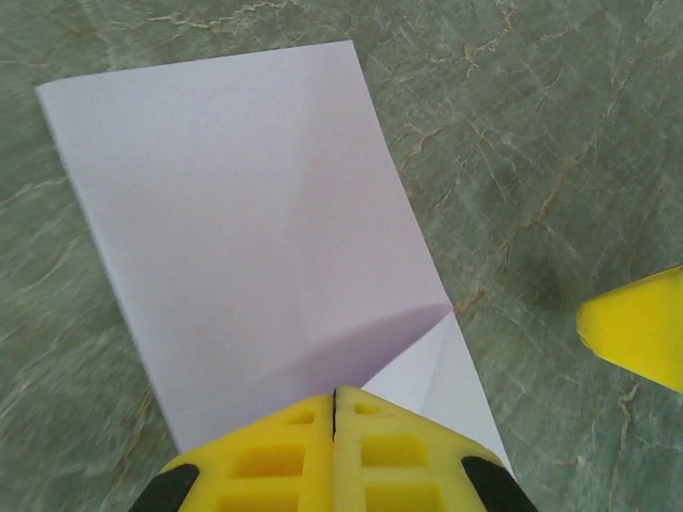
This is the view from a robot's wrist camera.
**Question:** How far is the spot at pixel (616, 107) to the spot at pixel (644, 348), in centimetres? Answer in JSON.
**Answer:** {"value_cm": 13.7}

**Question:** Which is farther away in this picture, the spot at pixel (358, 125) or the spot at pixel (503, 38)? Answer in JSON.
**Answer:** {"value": "spot at pixel (503, 38)"}

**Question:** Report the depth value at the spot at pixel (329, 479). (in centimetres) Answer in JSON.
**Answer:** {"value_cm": 5.8}

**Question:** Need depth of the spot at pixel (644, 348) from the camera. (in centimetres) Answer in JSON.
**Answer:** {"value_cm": 11.9}

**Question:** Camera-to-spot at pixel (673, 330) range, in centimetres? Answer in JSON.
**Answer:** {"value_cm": 11.2}

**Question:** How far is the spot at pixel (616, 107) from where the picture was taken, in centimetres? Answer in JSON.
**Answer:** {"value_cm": 20.1}

